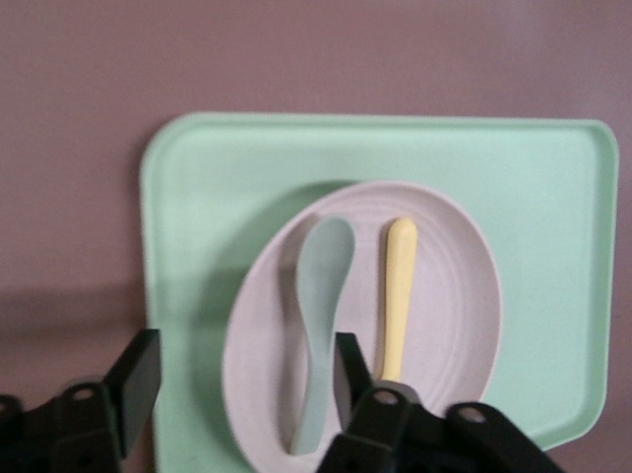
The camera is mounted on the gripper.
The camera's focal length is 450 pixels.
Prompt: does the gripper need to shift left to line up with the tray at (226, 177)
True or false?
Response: true

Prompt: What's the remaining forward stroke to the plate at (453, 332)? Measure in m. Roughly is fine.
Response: 0.14 m

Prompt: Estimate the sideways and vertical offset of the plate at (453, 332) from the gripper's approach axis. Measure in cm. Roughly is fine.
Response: right by 13 cm; down by 4 cm

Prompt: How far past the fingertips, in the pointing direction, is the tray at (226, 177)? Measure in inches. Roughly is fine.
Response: 3 in

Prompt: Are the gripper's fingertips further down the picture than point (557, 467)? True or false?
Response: false

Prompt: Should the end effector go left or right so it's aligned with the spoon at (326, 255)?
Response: right

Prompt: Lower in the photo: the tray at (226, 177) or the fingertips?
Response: the fingertips

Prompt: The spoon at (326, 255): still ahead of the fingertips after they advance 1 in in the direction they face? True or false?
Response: true

